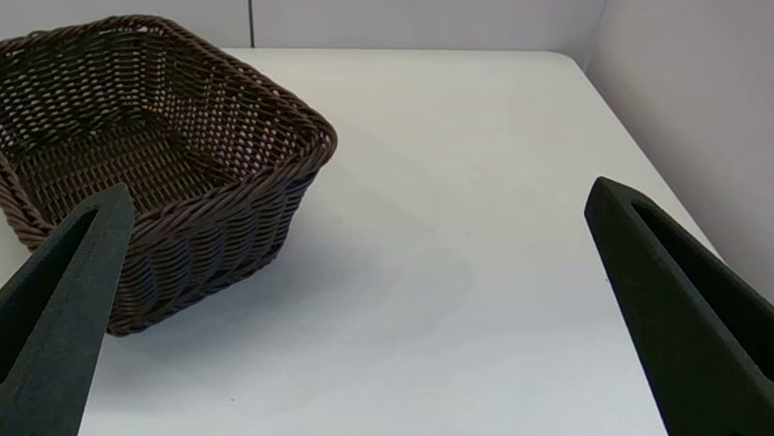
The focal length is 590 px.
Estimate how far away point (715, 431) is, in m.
0.084
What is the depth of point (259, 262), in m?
0.405
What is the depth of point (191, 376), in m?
0.355
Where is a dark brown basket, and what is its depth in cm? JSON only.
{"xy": [105, 103], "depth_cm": 54.4}
